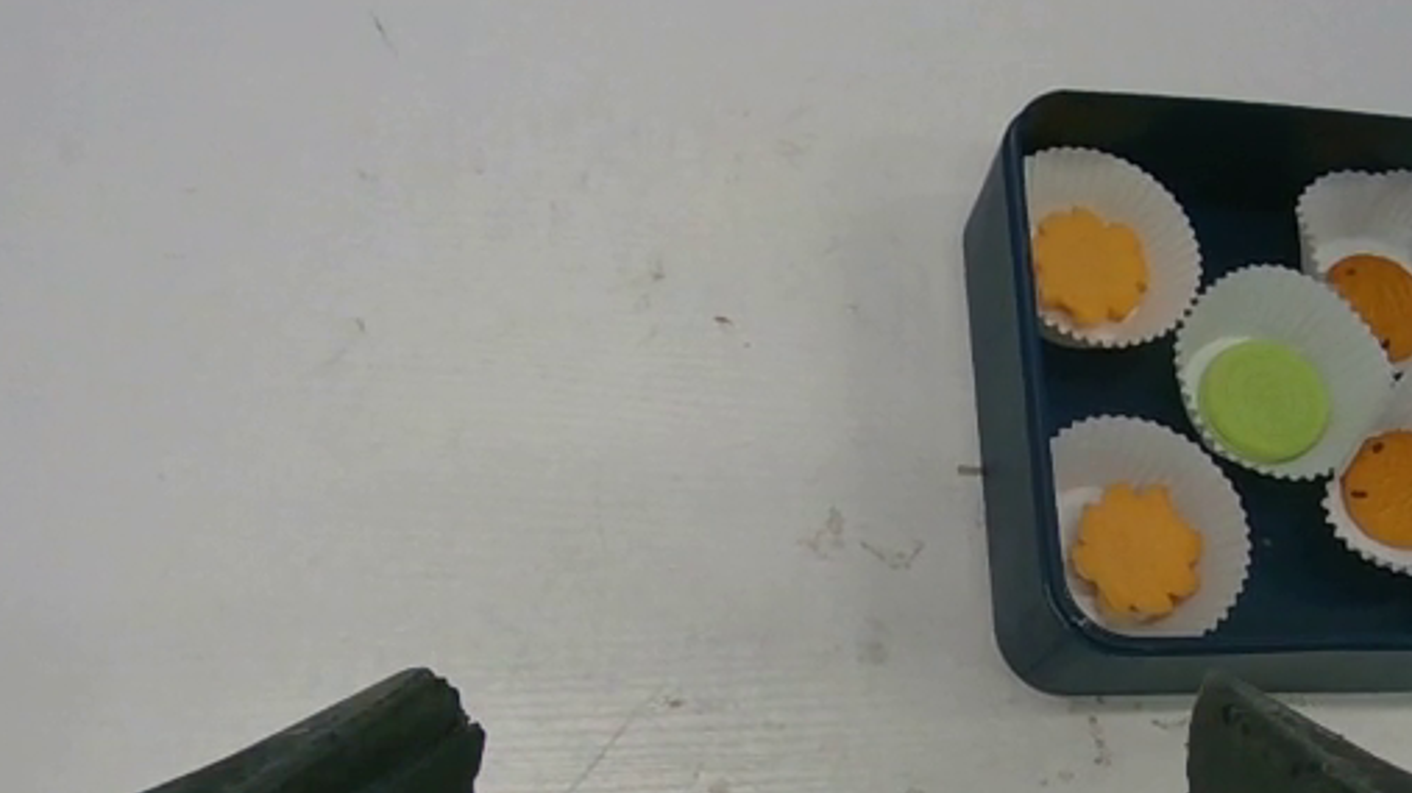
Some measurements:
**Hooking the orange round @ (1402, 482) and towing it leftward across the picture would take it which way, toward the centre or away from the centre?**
toward the centre

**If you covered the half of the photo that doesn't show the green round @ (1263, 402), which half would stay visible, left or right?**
right

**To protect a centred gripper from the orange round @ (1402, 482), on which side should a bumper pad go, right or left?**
right

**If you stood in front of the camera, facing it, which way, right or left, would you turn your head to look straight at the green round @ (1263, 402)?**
left

